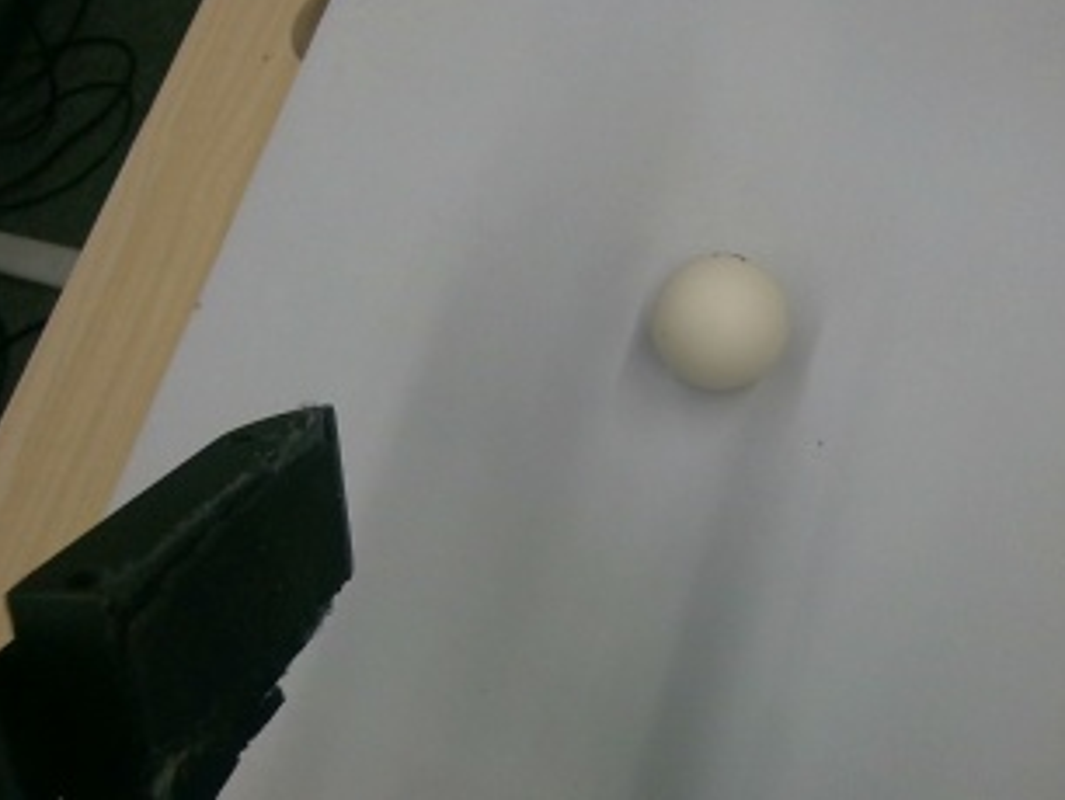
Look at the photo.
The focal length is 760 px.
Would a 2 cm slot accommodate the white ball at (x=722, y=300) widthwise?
No
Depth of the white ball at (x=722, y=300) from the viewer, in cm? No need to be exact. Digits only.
21
